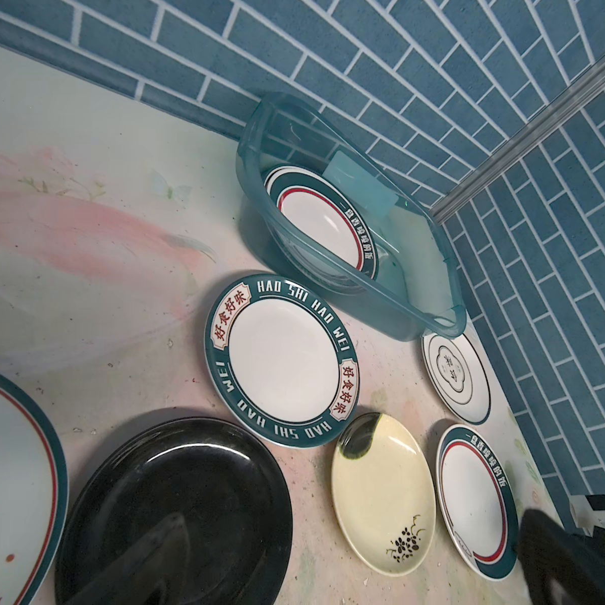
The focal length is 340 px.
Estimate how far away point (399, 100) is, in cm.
53.4
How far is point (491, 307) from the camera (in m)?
0.786
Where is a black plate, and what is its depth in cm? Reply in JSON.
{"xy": [195, 467], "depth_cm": 25.7}
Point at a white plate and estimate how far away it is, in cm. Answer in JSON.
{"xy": [454, 364], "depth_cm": 60.9}
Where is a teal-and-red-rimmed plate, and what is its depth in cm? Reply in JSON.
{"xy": [279, 351], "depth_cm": 36.6}
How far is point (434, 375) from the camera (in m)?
0.544
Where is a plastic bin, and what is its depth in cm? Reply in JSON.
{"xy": [289, 135], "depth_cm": 49.2}
